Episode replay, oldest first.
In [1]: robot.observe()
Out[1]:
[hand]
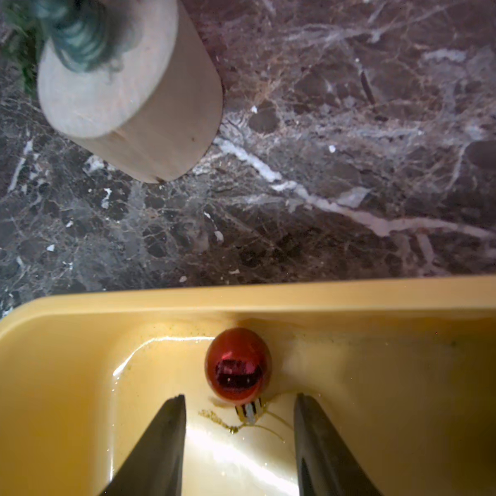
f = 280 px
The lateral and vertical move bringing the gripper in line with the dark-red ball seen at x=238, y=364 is 0 mm to the right and 6 mm up.
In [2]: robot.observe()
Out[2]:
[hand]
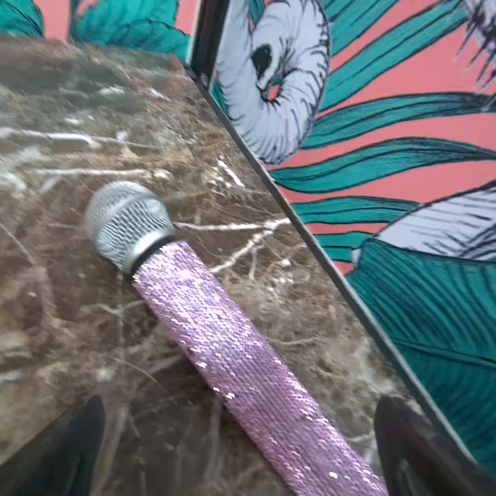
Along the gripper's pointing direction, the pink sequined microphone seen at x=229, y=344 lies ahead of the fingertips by 45 mm.
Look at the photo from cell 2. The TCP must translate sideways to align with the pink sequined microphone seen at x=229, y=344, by 4 mm to the left.
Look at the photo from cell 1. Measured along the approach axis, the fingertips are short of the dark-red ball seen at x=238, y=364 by 15 mm.
